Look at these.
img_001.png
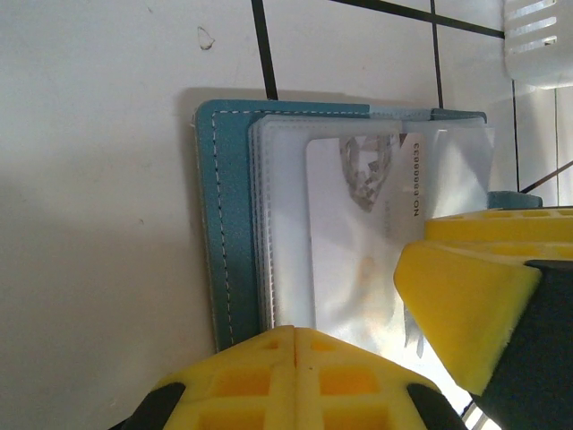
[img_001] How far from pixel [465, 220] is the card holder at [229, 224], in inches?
3.3 inches
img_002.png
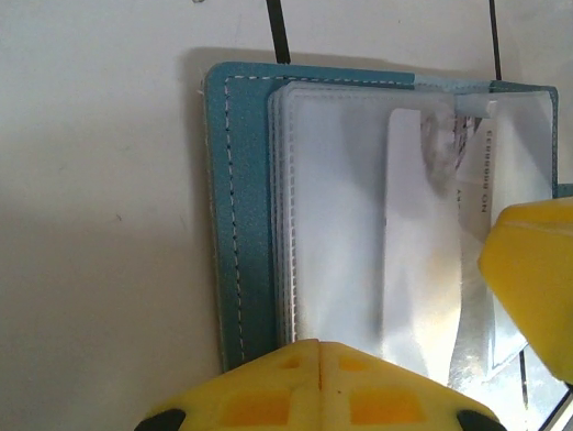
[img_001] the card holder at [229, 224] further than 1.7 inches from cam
yes
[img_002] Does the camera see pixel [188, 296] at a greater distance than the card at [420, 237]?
no
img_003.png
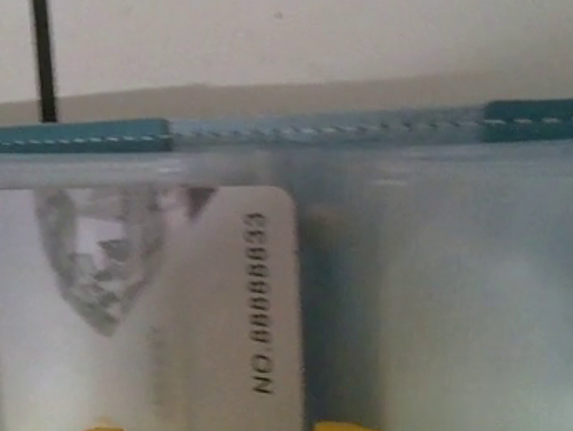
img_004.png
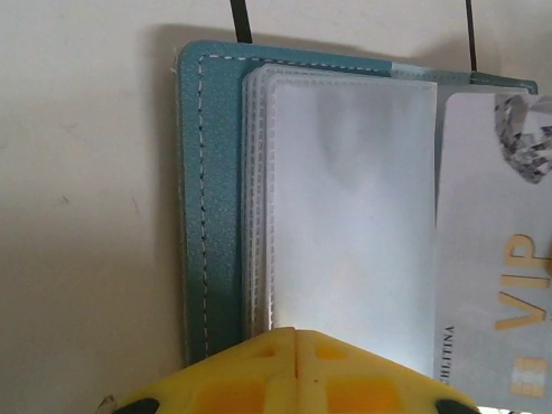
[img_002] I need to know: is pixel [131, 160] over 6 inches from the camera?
no
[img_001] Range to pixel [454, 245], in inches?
3.8 inches
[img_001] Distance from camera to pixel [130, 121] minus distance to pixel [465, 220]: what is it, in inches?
-1.8 inches
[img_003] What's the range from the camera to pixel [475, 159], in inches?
3.6 inches
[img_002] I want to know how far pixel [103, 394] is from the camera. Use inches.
3.1 inches
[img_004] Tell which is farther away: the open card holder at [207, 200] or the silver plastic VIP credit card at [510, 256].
the silver plastic VIP credit card
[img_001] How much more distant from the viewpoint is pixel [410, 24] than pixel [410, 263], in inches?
1.6 inches
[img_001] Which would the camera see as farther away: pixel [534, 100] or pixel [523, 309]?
pixel [534, 100]
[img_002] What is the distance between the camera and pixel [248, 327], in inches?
3.6 inches
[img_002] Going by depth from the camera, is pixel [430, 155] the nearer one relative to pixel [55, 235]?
no
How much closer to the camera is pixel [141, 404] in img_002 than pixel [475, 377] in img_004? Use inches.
1.7 inches
